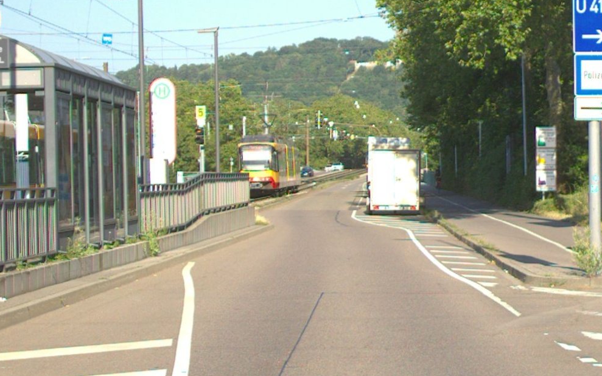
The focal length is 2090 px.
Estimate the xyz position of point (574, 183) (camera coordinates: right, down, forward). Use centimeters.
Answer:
(965, -16, 7332)

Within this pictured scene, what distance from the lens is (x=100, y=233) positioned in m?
29.1

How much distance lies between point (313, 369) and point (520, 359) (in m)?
2.07

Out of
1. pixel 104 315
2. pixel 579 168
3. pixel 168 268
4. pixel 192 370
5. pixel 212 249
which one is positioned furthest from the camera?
pixel 579 168

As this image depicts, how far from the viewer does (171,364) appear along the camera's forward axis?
18.7m

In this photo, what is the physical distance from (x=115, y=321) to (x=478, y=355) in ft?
19.1

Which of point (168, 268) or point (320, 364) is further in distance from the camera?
point (168, 268)

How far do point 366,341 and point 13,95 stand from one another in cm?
818

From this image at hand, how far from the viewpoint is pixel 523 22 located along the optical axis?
59.2 meters

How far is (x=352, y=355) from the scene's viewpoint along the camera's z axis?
19772mm

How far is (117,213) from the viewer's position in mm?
31790

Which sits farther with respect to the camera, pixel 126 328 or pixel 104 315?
pixel 104 315

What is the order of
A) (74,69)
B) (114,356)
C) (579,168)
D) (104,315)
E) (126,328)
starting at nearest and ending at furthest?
(114,356)
(126,328)
(104,315)
(74,69)
(579,168)

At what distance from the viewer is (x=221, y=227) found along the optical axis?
4639 centimetres

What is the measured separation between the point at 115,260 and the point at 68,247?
166 inches

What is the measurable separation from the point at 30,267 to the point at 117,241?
7.43m

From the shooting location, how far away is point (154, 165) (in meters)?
35.8

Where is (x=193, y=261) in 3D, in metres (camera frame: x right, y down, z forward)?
(-2.01, 1.38, 39.14)

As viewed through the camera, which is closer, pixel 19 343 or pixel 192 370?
pixel 192 370

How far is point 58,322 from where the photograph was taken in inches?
904

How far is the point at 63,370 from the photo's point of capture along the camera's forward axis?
17916 mm

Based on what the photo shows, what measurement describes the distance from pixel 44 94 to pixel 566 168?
4770 centimetres

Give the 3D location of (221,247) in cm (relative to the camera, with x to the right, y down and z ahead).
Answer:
(-174, 129, 4557)
